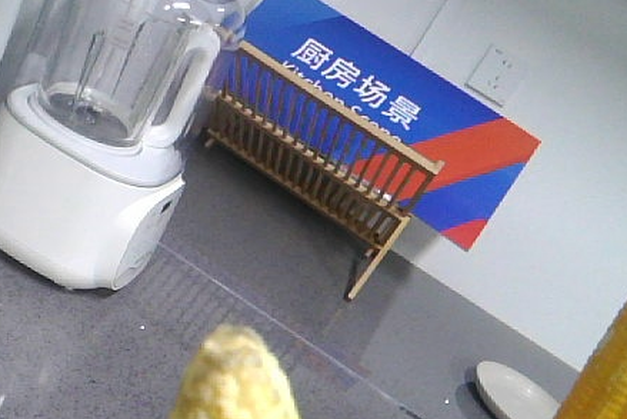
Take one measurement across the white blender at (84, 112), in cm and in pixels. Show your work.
Actual size ≈ 19.9 cm
Endpoints: (20, 85), (181, 153)
Apparent size = √((181 − 20)² + (153 − 85)²) = 175 px
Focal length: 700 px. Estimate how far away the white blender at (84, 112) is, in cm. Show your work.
Depth = focal length × actual size / apparent size = 700 × 19.9 / 175 = 79.6 cm
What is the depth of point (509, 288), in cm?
146.6
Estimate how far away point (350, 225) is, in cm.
138.5
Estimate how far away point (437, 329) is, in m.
1.302
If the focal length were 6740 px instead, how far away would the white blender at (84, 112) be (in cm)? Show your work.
Depth = focal length × actual size / apparent size = 6740 × 19.9 / 175 = 766.4 cm
